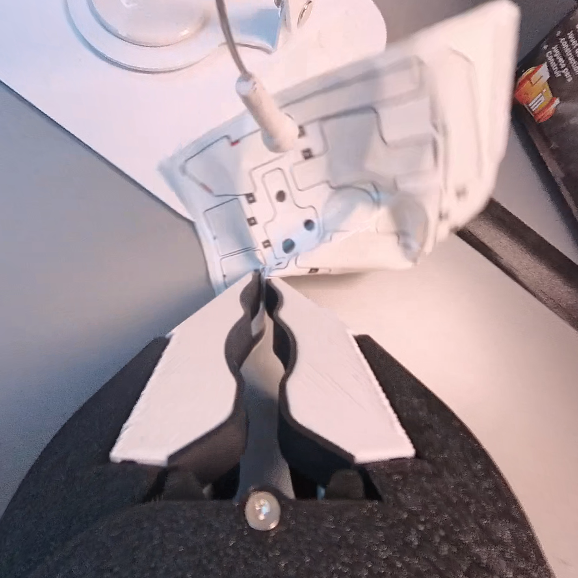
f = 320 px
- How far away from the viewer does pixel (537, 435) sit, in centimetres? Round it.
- ~17 centimetres.
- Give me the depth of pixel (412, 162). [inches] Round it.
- ~5 inches.
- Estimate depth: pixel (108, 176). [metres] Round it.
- ~0.16 metres.
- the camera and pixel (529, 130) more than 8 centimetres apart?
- Yes.
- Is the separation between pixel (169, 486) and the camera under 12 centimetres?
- Yes.
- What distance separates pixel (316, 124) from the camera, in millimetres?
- ~127 millimetres.
